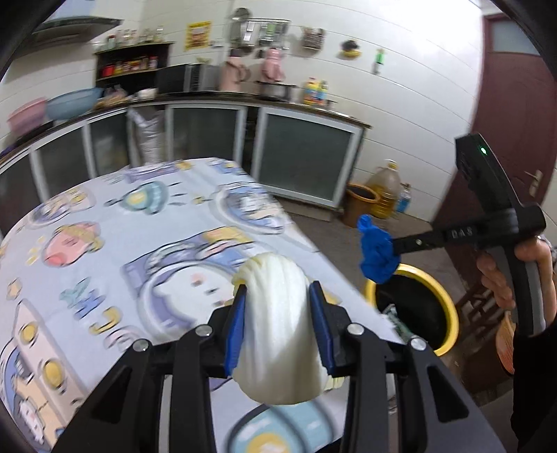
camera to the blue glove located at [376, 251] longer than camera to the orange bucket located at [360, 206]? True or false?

False.

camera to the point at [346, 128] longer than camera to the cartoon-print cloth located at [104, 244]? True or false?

True.

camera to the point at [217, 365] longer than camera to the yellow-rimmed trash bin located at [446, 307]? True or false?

False.

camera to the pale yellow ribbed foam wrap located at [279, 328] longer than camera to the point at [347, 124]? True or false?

False.

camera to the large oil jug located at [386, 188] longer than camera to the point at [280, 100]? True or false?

True.

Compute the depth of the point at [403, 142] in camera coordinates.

Roughly 1530 millimetres.

